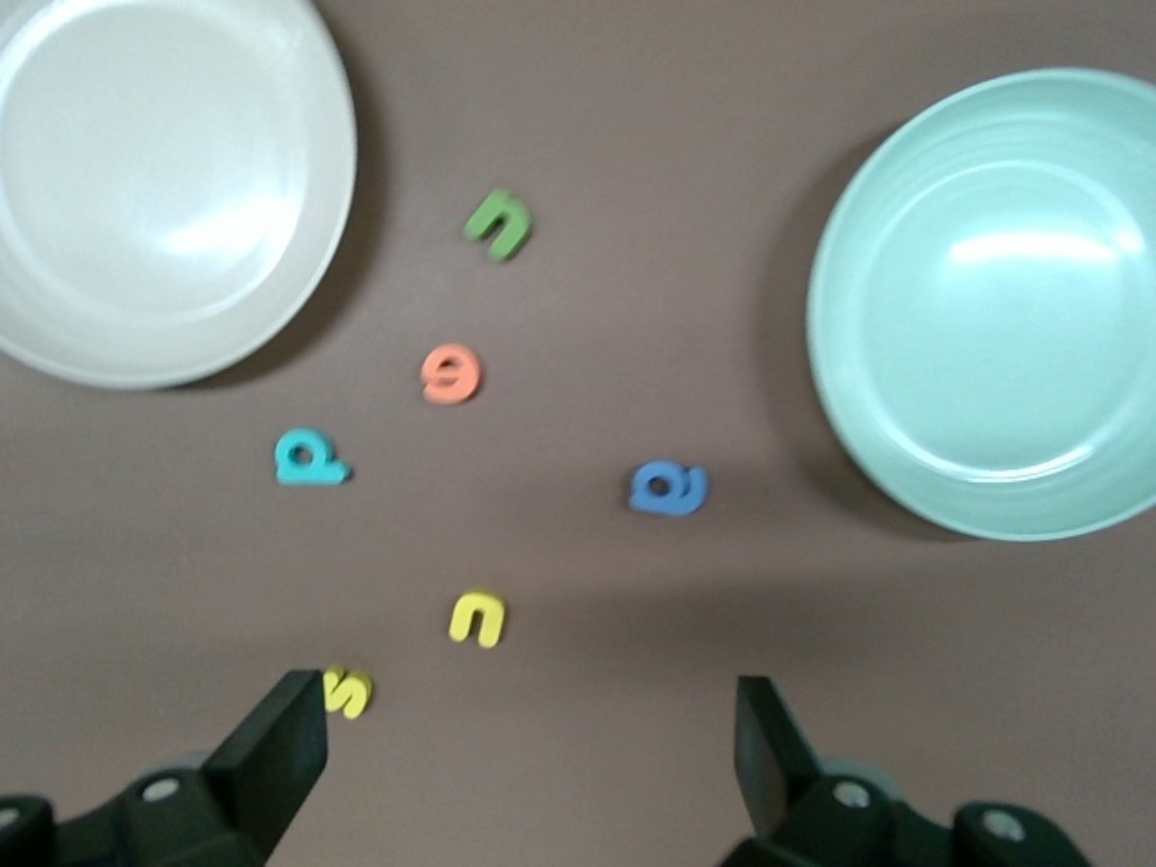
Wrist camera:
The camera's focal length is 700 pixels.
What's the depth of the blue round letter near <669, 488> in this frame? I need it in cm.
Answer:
Somewhere near 32.9 centimetres.
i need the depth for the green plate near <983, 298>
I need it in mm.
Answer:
It's 317 millimetres away.
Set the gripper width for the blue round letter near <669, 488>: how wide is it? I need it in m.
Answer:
It's about 0.025 metres across.
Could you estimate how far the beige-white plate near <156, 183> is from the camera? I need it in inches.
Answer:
Estimated at 12.3 inches.
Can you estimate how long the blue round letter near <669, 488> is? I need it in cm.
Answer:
Somewhere around 3.6 centimetres.
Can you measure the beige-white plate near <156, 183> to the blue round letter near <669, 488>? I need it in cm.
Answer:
Approximately 27.2 centimetres.
